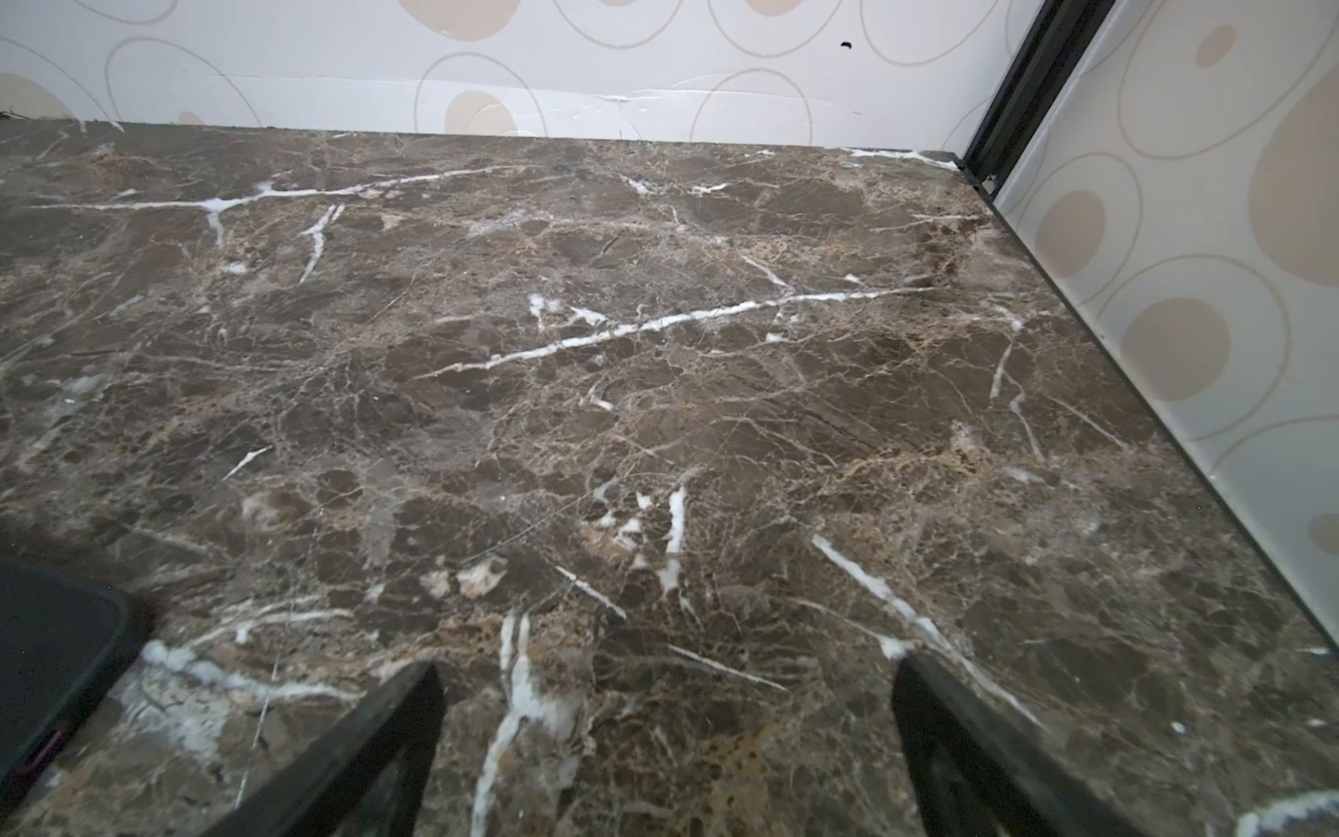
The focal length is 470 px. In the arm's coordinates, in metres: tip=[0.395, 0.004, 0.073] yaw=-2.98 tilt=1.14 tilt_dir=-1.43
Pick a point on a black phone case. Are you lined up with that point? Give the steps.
Black phone case: pixel (132, 617)
Where the gripper would land if lowered vertically: (656, 728)
Error right in the picture ≈ -0.164 m
Error up in the picture ≈ 0.028 m
Picture right, in the arm's axes = (cos(yaw), sin(yaw)) = (cos(-2.98), sin(-2.98)) = (-0.987, -0.161)
Picture up, in the arm's axes = (-sin(yaw), cos(yaw)) = (0.161, -0.987)
Move = error right × picture right + error up × picture up = -0.164 × (-0.987, -0.161) + 0.028 × (0.161, -0.987) = (0.166, -0.001) m
New position = tip + move = (0.395, 0.004) + (0.166, -0.001) = (0.561, 0.003) m
Length of the move = √(0.166² + (-0.001)²) = 0.166 m
Lined up (within 0.02 m)? 0.166 ≥ 0.02, so no
